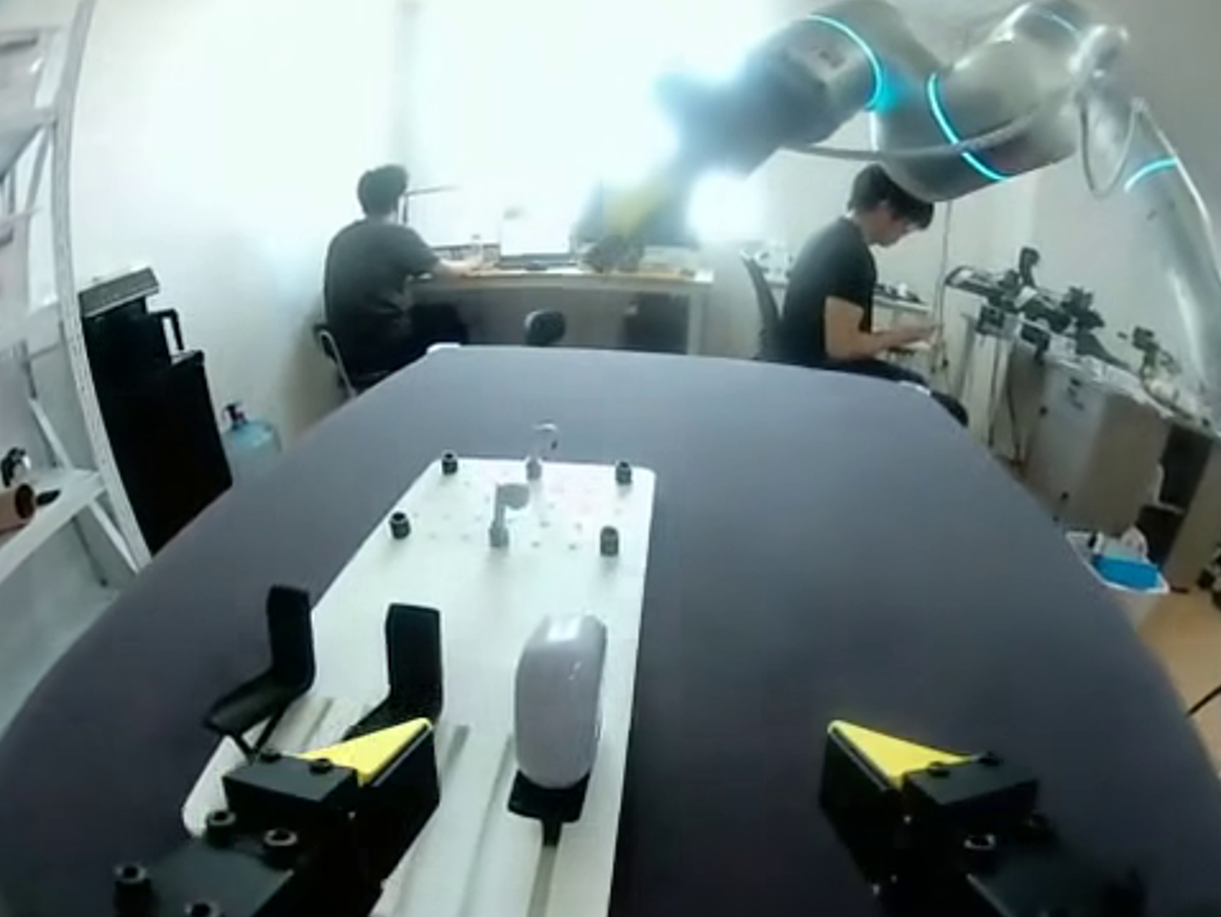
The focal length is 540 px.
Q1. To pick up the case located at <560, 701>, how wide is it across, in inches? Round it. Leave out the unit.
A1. 1

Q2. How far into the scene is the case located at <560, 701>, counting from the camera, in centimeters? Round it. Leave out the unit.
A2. 14

